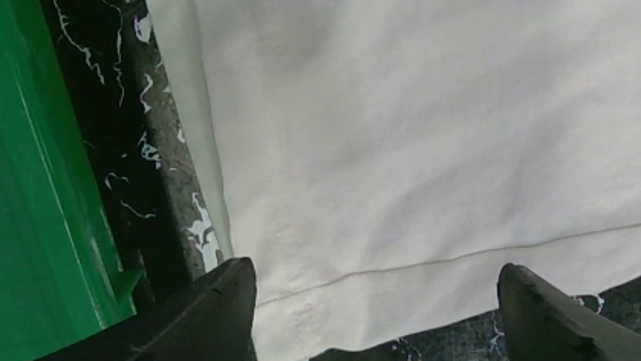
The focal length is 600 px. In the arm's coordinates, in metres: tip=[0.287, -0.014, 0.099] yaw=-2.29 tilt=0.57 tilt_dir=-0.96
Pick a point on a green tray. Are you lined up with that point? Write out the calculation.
Green tray: at (6, 263)
Spot straight below the gripper: (345, 181)
Error right in the picture ≈ -0.128 m
Error up in the picture ≈ -0.030 m
Picture right, in the arm's axes = (cos(yaw), sin(yaw)) = (cos(-2.29), sin(-2.29)) = (-0.659, -0.752)
Picture up, in the arm's axes = (-sin(yaw), cos(yaw)) = (0.752, -0.659)
Move = error right · picture right + error up · picture up = -0.128 · (-0.659, -0.752) + (-0.030) · (0.752, -0.659) = (0.062, 0.116) m
New position = tip + move = (0.287, -0.014) + (0.062, 0.116) = (0.349, 0.102) m
Length of the move = √(0.062² + 0.116²) = 0.132 m
Lined up (within 0.02 m)? 0.132 ≥ 0.02, so no
